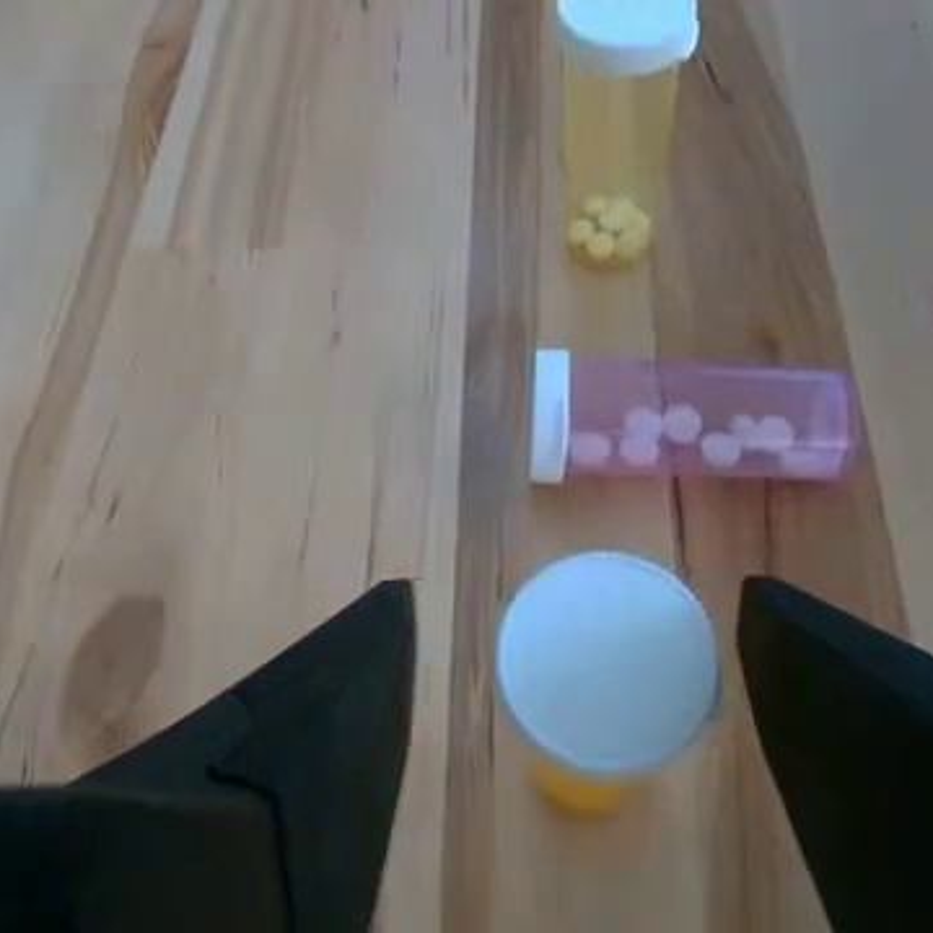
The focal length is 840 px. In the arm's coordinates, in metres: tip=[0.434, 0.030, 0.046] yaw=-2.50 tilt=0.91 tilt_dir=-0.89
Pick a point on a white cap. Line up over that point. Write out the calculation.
White cap: pixel (607, 651)
Where the gripper would land: (592, 610)
Offset right in the image ~ 0.001 m
Offset up in the image ~ -0.009 m
Image right, in the arm's axes = (cos(yaw), sin(yaw)) = (cos(-2.50), sin(-2.50)) = (-0.801, -0.598)
Image up, in the arm's axes = (-sin(yaw), cos(yaw)) = (0.598, -0.801)
Move = offset right * image right + offset up * image up = 0.001 * (-0.801, -0.598) + (-0.009) * (0.598, -0.801) = (-0.006, 0.007) m
New position = tip + move = (0.434, 0.030) + (-0.006, 0.007) = (0.428, 0.037) m
Length of the move = sqrt((-0.006)**2 + 0.007**2) = 0.009 m
Lined up to begin with (within 0.02 m)? 0.009 < 0.02, so yes
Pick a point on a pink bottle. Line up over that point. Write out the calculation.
Pink bottle: pixel (636, 415)
Where the gripper would land: (592, 610)
Offset right in the image ~ 0.013 m
Offset up in the image ~ 0.061 m
Image right, in the arm's axes = (cos(yaw), sin(yaw)) = (cos(-2.50), sin(-2.50)) = (-0.801, -0.598)
Image up, in the arm's axes = (-sin(yaw), cos(yaw)) = (0.598, -0.801)
Move = offset right * image right + offset up * image up = 0.013 * (-0.801, -0.598) + 0.061 * (0.598, -0.801) = (0.026, -0.057) m
New position = tip + move = (0.434, 0.030) + (0.026, -0.057) = (0.460, -0.027) m
Length of the move = sqrt(0.026**2 + (-0.057)**2) = 0.063 m
Lined up to begin with (within 0.02 m)? 0.063 >= 0.02, so no
